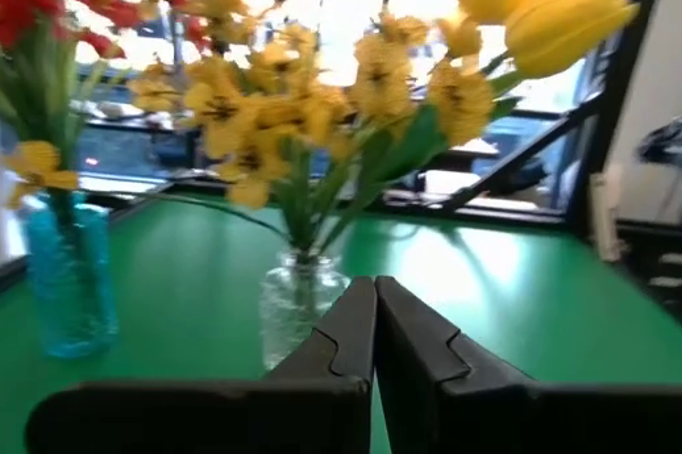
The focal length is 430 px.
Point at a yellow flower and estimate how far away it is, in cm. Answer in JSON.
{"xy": [34, 159], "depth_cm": 18.5}
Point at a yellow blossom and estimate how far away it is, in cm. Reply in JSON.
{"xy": [458, 94], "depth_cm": 17.4}
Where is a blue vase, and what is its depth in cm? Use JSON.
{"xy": [66, 248], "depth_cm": 31.9}
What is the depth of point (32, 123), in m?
0.266
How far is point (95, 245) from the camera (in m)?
0.334
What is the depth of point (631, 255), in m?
0.773
